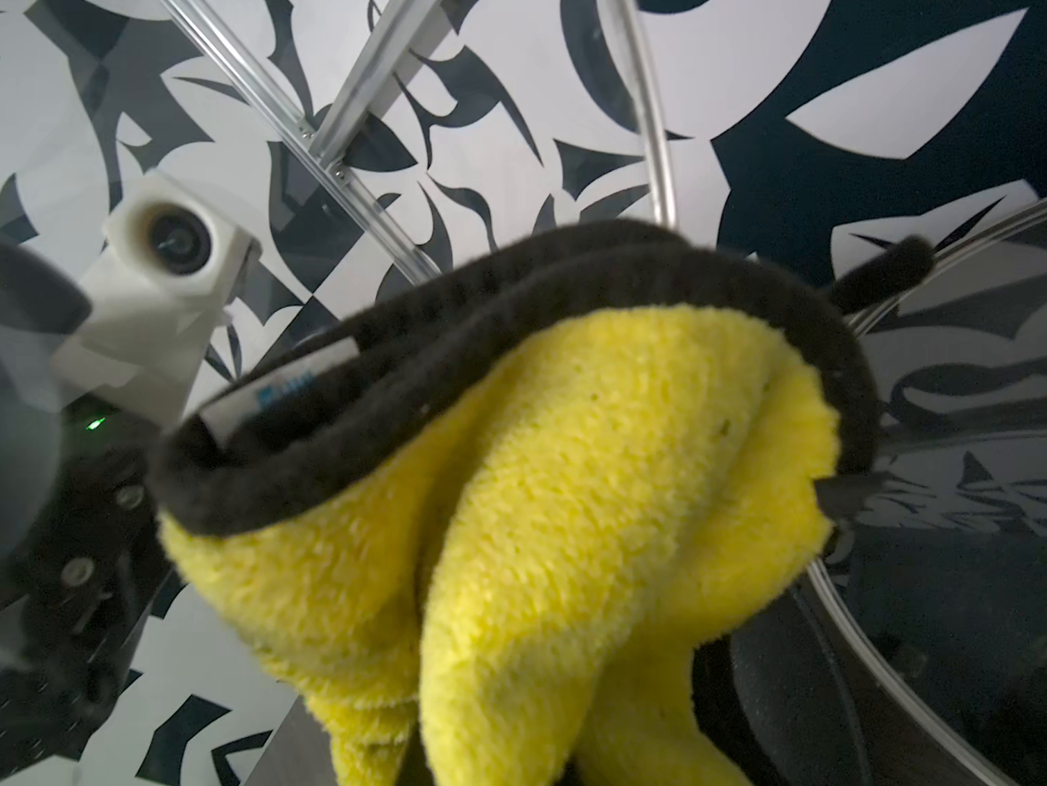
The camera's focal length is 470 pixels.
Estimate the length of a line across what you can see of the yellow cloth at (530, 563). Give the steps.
Actual size ≈ 9.1 cm
Opposite edges: (178, 566), (807, 561)
Size in pixels = sqrt((807 - 178)^2 + (566 - 561)^2) = 629 px
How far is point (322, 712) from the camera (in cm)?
7.3
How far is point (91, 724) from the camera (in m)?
0.135
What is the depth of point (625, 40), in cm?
35.9
